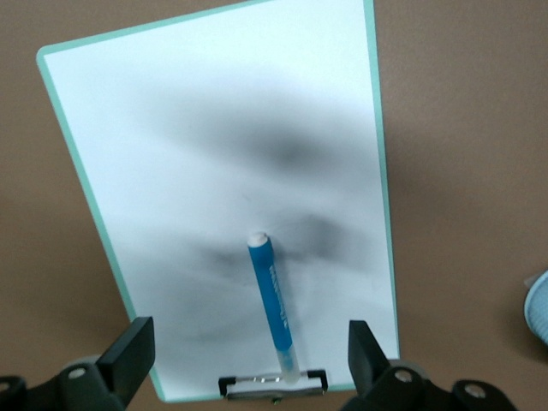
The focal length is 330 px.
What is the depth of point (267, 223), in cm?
24.6
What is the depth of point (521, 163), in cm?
22.2
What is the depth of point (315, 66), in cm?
21.2
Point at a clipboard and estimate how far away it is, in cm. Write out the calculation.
Location: (171, 171)
Opposite edges: (92, 213), (387, 190)
Span in the image = √((387 − 92)² + (213 − 190)²) = 296 px
True span ≈ 22.2 cm
Distance from the camera = focal length × true span / span in the image = 330 × 22.2 / 296 = 24.8 cm
